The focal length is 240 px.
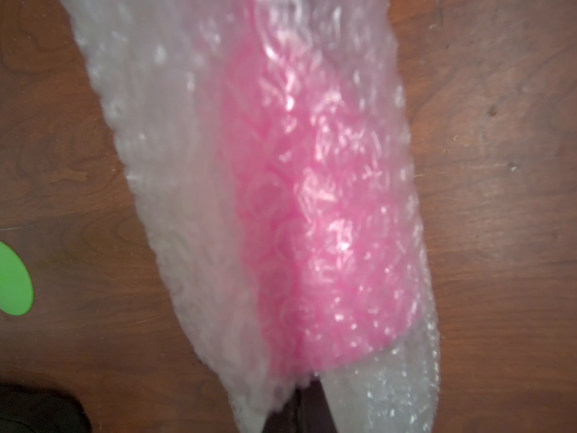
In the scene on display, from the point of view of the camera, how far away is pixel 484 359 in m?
0.131

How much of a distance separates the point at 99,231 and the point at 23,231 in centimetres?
9.4

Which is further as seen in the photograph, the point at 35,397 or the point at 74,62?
the point at 35,397

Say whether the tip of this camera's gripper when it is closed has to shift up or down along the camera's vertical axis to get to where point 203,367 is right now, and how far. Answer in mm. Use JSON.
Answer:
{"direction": "down", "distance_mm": 62}

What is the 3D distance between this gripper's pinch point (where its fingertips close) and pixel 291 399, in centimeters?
2.6

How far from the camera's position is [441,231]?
4.91 inches

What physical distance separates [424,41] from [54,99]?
0.245 metres

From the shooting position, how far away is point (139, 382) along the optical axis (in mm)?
227

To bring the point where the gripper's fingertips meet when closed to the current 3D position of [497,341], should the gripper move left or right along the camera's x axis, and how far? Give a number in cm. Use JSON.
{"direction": "right", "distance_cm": 11.2}

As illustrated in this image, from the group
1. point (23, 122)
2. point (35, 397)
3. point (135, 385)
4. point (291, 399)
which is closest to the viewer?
point (291, 399)

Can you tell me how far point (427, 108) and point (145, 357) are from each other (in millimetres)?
272

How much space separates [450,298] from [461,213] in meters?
0.046

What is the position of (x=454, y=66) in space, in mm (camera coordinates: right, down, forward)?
(77, -65, 109)

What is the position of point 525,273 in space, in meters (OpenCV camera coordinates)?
(0.122, 0.027, 0.117)

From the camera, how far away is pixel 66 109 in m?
0.185

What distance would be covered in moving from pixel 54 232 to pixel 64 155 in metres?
0.068

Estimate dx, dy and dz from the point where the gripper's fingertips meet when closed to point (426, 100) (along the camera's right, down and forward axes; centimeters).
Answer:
(6.2, -10.5, 2.1)

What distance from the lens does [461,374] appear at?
0.448 ft

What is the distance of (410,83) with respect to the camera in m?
0.116

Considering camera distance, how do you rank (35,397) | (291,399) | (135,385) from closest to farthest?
(291,399), (135,385), (35,397)

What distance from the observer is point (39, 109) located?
0.632 ft

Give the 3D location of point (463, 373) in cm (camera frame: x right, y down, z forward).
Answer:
(10.4, 8.7, 13.6)

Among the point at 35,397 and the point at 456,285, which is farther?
the point at 35,397

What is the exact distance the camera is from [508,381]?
130 mm

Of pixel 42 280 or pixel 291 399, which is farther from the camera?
pixel 42 280

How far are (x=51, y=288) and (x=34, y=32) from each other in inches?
7.70

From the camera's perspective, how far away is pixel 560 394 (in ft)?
0.404
